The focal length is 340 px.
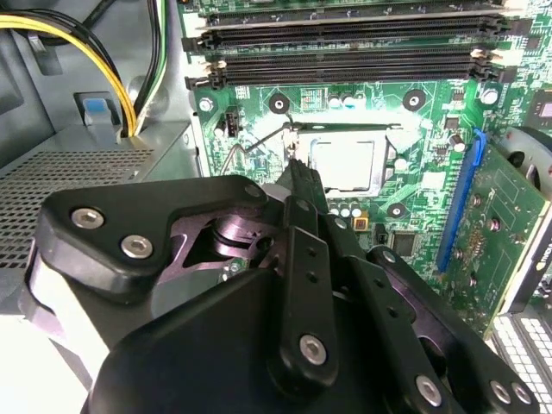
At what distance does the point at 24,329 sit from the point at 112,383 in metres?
0.071

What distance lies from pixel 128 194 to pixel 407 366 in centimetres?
7.4

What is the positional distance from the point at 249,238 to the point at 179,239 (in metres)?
0.026

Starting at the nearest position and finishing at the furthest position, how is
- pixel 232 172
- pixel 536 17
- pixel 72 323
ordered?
pixel 72 323
pixel 536 17
pixel 232 172

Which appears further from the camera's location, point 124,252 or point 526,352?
point 526,352

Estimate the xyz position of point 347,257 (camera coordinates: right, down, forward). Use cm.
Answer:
(2.2, 1.6, 10.4)

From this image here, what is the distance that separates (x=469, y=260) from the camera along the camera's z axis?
20.0 cm

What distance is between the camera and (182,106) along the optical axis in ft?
0.699

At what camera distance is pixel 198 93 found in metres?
0.198

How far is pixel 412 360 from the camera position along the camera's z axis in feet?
0.233

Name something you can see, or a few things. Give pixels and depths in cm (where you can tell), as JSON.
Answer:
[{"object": "green expansion card", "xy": [501, 224], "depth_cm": 16.8}, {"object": "thin wire lever", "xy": [258, 144]}, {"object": "green circuit board", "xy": [430, 130], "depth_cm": 19.6}]

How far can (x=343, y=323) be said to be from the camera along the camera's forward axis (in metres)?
0.084

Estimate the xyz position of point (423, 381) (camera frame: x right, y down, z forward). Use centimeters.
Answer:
(2.9, 3.5, 6.7)

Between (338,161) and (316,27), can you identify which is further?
(338,161)

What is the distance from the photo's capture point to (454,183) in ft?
0.701

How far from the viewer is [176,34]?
0.187 metres

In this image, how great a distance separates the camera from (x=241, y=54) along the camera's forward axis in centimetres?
18.1

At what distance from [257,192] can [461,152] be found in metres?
0.147
